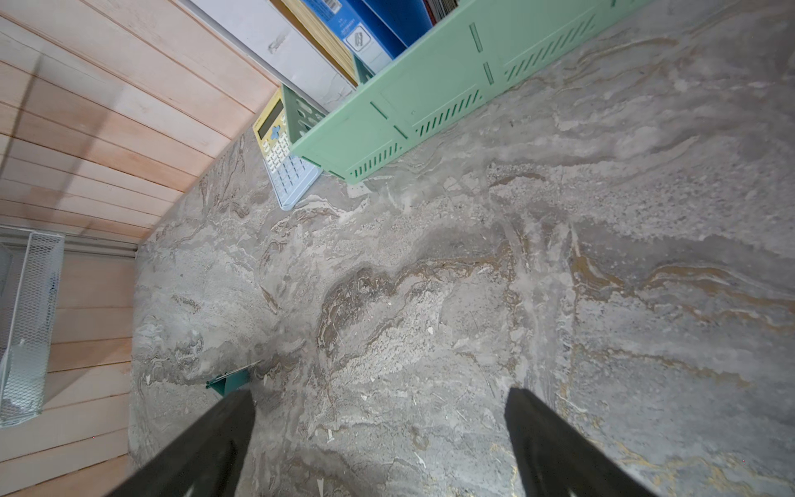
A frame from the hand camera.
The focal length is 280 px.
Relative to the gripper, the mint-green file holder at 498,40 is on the right.
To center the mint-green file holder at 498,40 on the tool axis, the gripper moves 78 millimeters to the right and 120 millimeters up.
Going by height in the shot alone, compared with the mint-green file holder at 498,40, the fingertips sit lower.
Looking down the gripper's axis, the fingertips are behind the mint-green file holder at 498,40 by 166 millimeters.
